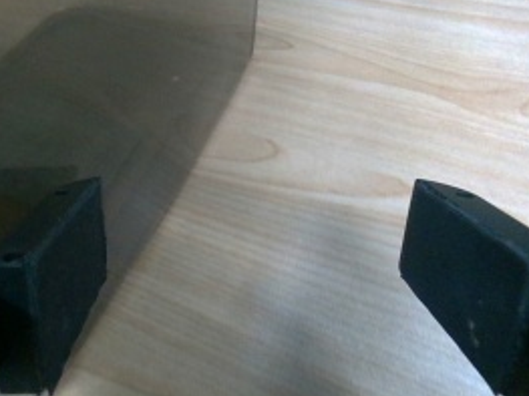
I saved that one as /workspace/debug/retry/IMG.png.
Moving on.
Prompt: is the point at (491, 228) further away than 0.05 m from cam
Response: Yes.

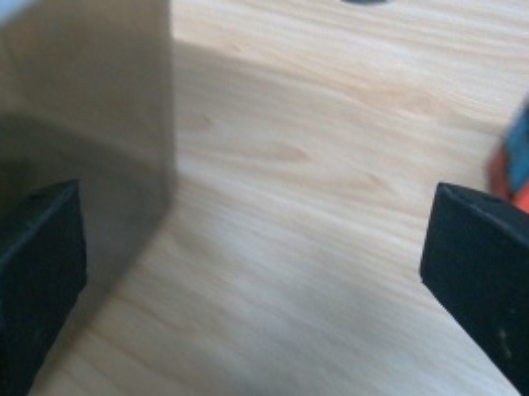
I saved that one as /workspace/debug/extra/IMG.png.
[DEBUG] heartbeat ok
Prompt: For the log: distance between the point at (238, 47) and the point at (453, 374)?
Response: 0.195 m.

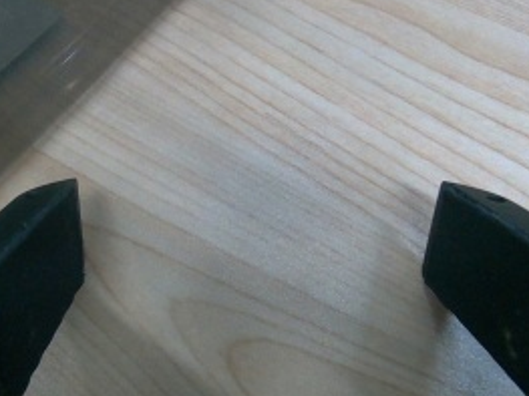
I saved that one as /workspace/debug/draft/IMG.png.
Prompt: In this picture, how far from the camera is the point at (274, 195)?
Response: 0.112 m.

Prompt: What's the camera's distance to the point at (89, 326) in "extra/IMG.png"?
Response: 0.149 m.

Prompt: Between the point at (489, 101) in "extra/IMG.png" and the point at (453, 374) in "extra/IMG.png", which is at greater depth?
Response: The point at (489, 101) in "extra/IMG.png".

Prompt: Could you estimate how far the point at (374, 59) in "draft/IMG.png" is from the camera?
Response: 0.136 m.

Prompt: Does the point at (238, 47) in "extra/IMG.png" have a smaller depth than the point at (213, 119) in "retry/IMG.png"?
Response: No.

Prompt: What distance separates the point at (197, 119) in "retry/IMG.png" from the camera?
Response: 0.164 m.

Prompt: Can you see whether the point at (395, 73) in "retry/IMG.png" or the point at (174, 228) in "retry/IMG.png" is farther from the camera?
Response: The point at (395, 73) in "retry/IMG.png".

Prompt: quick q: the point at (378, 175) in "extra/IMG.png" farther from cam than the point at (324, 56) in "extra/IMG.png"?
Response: No.

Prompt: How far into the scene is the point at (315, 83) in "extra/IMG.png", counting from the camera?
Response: 0.236 m.

